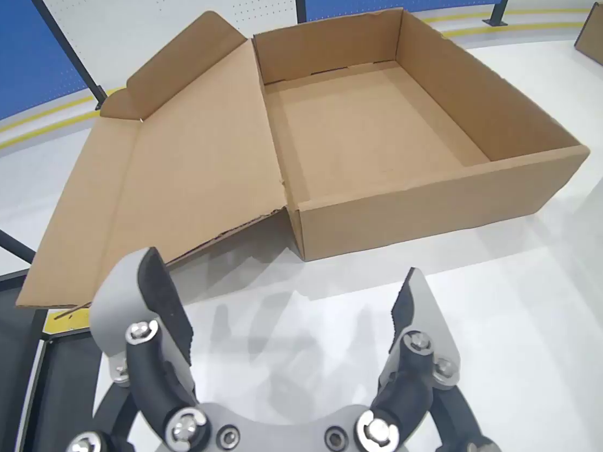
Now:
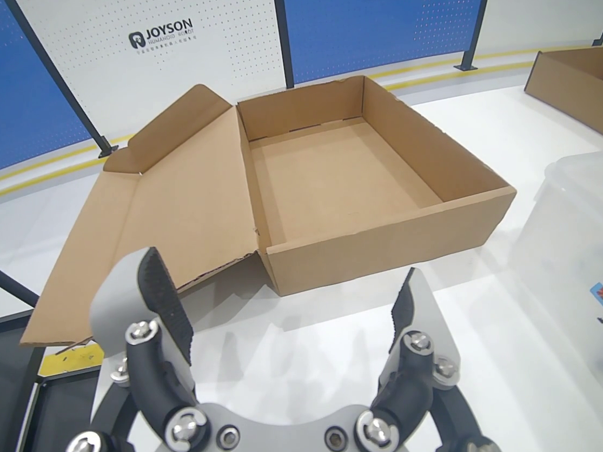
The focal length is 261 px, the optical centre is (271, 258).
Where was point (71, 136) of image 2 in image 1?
[66, 86]
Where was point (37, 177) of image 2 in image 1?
[32, 130]
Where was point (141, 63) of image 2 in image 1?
[139, 3]
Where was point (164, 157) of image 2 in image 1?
[168, 100]
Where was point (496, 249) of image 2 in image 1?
[550, 219]
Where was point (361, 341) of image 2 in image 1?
hidden
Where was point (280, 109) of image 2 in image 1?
[304, 45]
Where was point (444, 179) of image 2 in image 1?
[496, 134]
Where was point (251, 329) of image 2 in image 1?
[272, 297]
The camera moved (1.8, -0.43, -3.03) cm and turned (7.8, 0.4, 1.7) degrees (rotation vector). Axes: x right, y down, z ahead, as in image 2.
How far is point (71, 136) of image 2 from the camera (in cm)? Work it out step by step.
Match in image 1: (66, 86)
Lens distortion: too large to triangulate
Depth by eye: about 161.5 cm
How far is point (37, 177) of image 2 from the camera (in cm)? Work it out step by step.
Match in image 1: (32, 130)
Lens distortion: too large to triangulate
Depth by eye: about 161.3 cm
